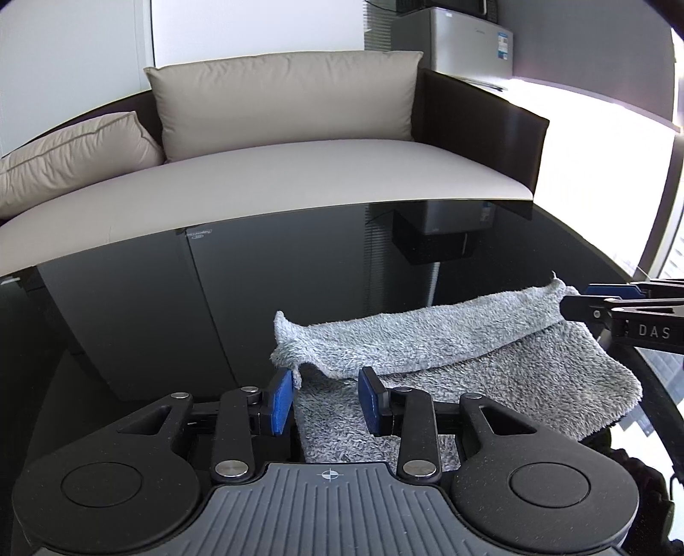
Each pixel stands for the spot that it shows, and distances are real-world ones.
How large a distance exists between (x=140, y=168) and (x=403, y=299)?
107.3cm

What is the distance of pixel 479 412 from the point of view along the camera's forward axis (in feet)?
0.273

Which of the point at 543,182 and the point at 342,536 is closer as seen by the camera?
the point at 342,536

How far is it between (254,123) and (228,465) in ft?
3.536

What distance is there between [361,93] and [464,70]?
1.947ft

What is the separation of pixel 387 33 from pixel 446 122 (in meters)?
0.880

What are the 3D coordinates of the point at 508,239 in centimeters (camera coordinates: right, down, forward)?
(22.1, -7.5, 35.0)

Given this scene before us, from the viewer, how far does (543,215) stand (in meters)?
0.412

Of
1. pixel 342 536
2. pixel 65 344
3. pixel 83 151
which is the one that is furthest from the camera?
pixel 83 151

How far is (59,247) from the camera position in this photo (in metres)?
0.466

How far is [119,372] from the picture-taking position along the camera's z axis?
211 mm

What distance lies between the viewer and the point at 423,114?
3.567ft

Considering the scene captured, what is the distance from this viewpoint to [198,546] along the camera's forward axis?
0.039 m

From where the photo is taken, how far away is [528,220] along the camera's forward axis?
1.300ft

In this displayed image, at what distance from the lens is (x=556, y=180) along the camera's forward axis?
1.089 meters

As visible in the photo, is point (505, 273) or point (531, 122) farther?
point (531, 122)

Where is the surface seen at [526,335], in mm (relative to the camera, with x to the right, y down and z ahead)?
(153, 28, 216)
